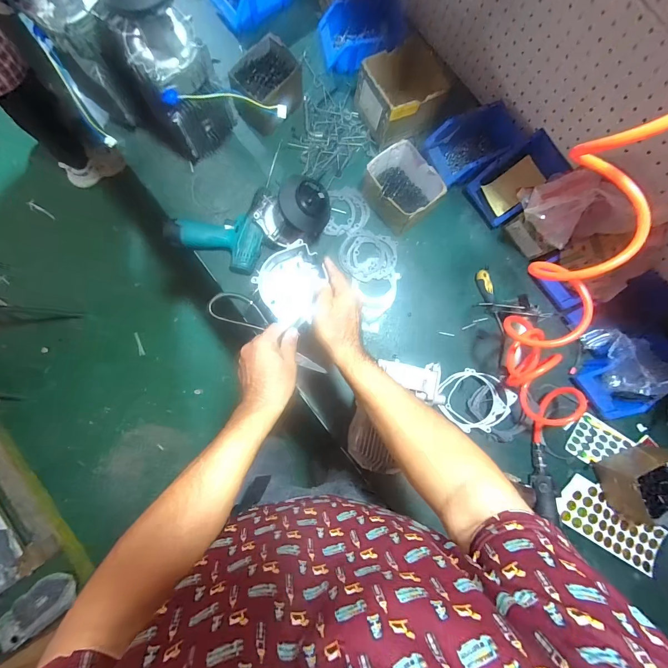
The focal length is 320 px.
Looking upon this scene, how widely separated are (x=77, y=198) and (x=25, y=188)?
19.4cm

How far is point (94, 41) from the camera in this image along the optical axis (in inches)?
21.75

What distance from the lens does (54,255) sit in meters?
1.463

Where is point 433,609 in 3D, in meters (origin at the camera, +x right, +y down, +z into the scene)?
(0.062, 0.170, 0.200)

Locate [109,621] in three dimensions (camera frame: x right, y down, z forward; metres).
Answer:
(-0.171, 0.220, 0.247)

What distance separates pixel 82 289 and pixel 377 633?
1.800 meters

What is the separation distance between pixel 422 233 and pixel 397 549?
0.647 m

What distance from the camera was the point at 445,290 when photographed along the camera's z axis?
0.739m

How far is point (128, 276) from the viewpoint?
150.1 centimetres

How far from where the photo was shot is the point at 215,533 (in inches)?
13.06

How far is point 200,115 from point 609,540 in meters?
1.234

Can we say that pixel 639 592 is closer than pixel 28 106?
Yes

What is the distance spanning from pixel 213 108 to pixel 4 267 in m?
1.408

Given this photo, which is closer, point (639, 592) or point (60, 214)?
point (639, 592)

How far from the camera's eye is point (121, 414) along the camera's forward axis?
1.342 meters

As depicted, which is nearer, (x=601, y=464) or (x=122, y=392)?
(x=601, y=464)

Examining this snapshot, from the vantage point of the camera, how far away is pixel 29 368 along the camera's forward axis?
1332mm

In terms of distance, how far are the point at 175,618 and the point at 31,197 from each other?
1.862m

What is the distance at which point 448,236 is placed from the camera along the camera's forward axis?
2.451 ft

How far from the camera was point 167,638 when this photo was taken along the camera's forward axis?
0.218 meters

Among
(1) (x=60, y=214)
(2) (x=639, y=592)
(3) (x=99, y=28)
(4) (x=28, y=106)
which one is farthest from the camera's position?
(1) (x=60, y=214)

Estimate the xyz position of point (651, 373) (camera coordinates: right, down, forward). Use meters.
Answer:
(0.623, 0.077, 0.636)

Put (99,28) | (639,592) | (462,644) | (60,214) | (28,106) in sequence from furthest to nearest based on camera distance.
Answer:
1. (60,214)
2. (28,106)
3. (639,592)
4. (99,28)
5. (462,644)
